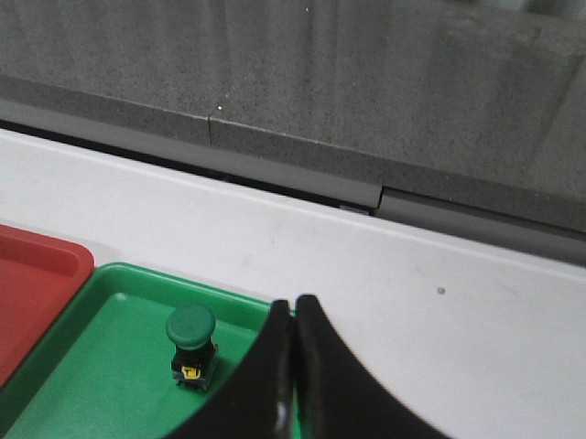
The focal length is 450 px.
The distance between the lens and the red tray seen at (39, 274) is 48.0 cm.
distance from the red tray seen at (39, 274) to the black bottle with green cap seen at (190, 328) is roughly 22.5 cm
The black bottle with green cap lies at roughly 35.5 cm from the camera.
